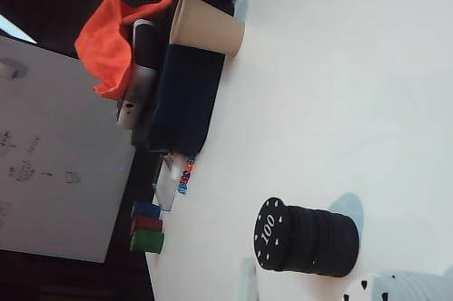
### What is the longest measurement of the paper cup? Report lengths in inches.
~3.8 in

